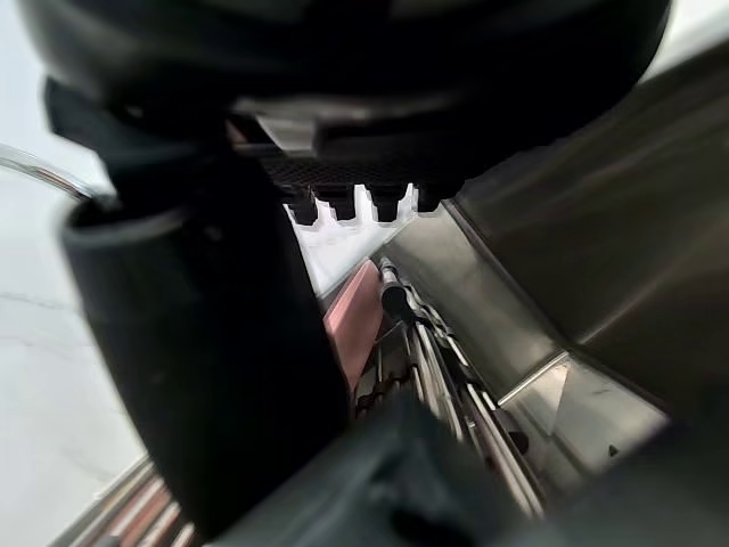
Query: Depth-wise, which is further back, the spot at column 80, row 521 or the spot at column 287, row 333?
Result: the spot at column 80, row 521
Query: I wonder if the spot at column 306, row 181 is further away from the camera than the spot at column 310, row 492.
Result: yes
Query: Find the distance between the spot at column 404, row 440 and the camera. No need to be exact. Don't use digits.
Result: six centimetres
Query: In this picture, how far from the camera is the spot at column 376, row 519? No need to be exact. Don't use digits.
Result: five centimetres
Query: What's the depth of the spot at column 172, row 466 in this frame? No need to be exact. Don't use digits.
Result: six centimetres
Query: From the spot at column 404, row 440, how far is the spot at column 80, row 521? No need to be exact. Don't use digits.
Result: fifty-nine centimetres
